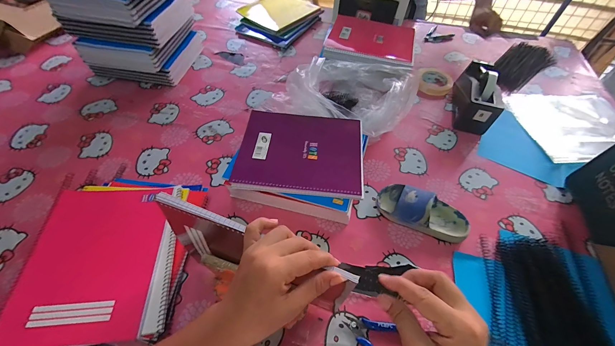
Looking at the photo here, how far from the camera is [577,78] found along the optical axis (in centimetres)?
84.7

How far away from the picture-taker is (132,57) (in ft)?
2.32

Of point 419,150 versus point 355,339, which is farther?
point 419,150

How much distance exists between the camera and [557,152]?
27.57 inches

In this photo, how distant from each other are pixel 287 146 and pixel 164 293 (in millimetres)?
333

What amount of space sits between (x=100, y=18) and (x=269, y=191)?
0.72 metres

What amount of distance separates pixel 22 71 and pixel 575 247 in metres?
1.43

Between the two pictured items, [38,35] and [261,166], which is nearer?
[261,166]

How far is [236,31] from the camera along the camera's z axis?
93.2cm

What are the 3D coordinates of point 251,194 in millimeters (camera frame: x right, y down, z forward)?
(-110, 42, 506)

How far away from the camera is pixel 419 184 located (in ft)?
1.92

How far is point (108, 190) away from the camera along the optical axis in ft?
1.60

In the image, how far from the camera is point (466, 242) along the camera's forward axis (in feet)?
1.65

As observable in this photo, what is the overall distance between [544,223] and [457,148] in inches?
9.14

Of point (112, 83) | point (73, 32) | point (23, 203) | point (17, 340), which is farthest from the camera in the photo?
point (112, 83)

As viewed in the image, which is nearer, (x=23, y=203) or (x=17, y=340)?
(x=17, y=340)

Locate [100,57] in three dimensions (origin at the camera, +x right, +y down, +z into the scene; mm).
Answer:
(-552, -308, 690)

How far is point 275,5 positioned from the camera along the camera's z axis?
1026mm

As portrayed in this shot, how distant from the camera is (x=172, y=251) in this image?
0.44 meters

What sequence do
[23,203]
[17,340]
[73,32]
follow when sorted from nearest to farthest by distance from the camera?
[17,340], [23,203], [73,32]

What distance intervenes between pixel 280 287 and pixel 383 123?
468 millimetres

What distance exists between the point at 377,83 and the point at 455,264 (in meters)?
0.47

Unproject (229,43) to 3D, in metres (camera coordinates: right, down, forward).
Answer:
(-0.266, -0.442, 0.887)
